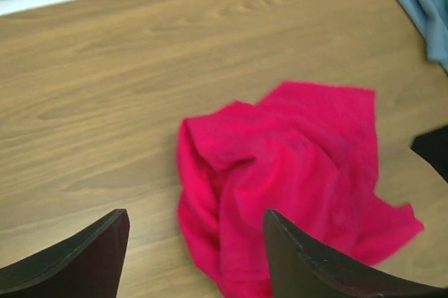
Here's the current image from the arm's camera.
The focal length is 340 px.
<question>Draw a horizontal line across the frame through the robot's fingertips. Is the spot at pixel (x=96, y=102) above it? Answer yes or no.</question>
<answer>Yes.</answer>
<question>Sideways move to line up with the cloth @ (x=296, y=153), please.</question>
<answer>Right by 9.2cm.</answer>
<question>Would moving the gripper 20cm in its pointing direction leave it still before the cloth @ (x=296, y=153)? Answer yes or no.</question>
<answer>No.</answer>
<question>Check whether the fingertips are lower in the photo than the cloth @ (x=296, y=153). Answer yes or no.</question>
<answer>Yes.</answer>
